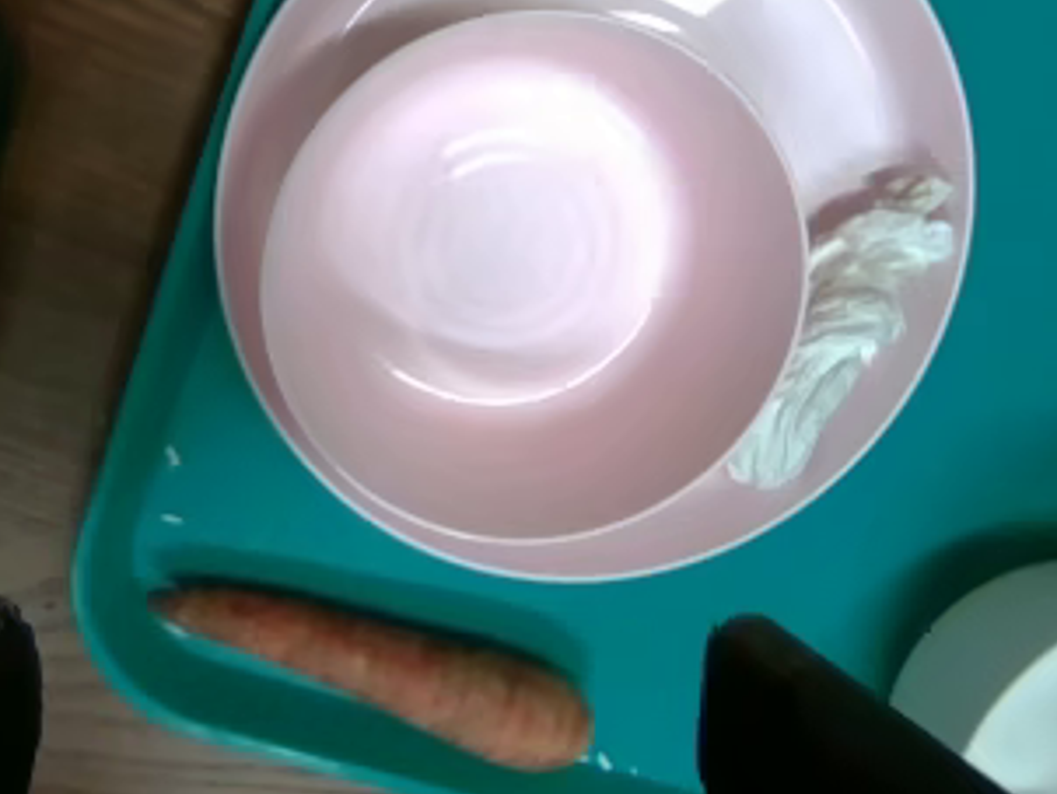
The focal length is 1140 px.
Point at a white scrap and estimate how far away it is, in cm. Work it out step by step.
Location: (845, 309)
Endpoints: (746, 481), (926, 177)
Size in the image = sqrt((926 - 746)^2 + (481 - 177)^2) = 353 px
Real size: about 8.9 cm
Distance = focal length * real size / size in the image = 1140 * 8.9 / 353 = 28.7 cm
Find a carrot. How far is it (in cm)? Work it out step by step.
Location: (372, 655)
Endpoints: (193, 580), (590, 739)
Size in the image = sqrt((590 - 193)^2 + (739 - 580)^2) = 428 px
Real size: about 11.6 cm
Distance = focal length * real size / size in the image = 1140 * 11.6 / 428 = 30.9 cm
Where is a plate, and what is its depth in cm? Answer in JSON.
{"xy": [862, 43], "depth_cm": 27.5}
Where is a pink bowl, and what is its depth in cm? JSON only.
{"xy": [530, 257], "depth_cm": 28.8}
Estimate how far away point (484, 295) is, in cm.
29.0
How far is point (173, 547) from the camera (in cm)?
30.7
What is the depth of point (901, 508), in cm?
32.1
